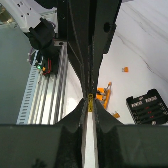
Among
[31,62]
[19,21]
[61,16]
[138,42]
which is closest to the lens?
[61,16]

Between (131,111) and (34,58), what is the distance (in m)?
0.446

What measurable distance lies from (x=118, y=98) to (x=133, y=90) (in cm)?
5.1

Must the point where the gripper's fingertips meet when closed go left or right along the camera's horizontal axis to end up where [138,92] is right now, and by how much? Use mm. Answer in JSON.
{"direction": "right", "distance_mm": 155}

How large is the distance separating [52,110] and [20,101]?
0.459 ft

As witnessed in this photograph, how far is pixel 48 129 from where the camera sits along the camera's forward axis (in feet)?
0.110

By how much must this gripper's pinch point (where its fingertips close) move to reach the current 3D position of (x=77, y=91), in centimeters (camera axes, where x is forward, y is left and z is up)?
(30.6, 2.6, -0.5)

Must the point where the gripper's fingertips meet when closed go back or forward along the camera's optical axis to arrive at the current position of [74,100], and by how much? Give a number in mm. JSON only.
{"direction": "forward", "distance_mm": 290}

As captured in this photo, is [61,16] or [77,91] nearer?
[61,16]

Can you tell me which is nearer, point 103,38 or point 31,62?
point 103,38

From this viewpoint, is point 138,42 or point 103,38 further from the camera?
point 138,42

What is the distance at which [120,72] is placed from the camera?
1.456ft

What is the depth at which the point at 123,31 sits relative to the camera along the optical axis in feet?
1.761

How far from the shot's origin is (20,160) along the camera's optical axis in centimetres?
2.9

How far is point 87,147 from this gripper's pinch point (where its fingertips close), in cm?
25.5

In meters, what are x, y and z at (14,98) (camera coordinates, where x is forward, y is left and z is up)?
(0.515, 0.252, -0.053)

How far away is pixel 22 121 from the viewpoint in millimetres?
455

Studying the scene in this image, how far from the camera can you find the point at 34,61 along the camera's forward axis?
0.579 meters

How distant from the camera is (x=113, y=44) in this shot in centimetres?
51.4

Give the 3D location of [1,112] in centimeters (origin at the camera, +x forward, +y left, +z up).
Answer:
(49.8, 29.1, -10.0)

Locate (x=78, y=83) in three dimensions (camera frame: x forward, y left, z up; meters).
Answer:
(0.470, 0.019, 0.002)

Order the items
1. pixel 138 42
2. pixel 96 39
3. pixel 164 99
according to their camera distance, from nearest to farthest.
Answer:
pixel 96 39 < pixel 164 99 < pixel 138 42

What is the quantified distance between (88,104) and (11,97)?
0.466m

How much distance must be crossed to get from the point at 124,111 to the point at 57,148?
1.212 ft

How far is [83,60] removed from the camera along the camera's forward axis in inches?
5.74

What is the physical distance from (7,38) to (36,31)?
1.347 feet

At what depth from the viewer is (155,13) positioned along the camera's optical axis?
53.9cm
